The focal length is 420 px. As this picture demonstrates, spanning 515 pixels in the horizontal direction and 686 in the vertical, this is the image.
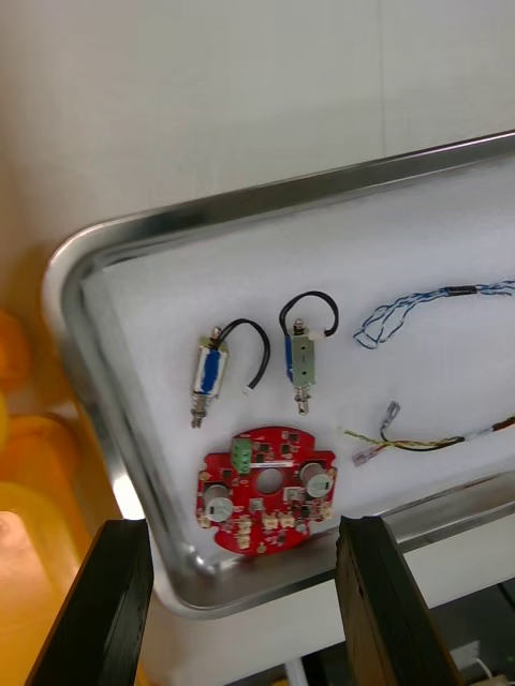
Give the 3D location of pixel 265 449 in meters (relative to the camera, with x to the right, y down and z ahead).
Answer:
(0.011, 0.072, 0.260)

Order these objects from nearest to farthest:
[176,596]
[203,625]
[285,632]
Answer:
[176,596] → [203,625] → [285,632]

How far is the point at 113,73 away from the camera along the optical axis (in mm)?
185

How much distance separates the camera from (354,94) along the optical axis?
21.2 centimetres

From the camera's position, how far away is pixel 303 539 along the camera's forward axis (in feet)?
0.924

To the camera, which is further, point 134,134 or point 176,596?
point 176,596

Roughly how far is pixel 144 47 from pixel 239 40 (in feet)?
0.143

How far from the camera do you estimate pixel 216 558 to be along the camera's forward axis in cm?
28.5

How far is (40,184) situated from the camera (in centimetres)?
19.4

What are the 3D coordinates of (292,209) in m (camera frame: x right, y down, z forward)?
(0.021, -0.058, 0.199)

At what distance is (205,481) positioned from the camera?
25.7cm

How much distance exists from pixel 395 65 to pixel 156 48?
11.9cm

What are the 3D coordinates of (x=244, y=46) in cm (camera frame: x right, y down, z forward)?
(-0.1, -13.3, 19.3)

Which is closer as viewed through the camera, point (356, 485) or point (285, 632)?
point (356, 485)

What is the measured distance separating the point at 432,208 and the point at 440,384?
0.377 ft

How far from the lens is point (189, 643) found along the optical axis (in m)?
0.316

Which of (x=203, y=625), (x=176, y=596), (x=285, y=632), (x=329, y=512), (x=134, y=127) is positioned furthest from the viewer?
(x=285, y=632)

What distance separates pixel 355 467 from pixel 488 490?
110 millimetres

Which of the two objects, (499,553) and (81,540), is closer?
(81,540)

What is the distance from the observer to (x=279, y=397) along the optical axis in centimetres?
25.6

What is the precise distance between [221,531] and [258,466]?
0.049 metres

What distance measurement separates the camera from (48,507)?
176mm

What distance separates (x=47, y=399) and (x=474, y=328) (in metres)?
0.261
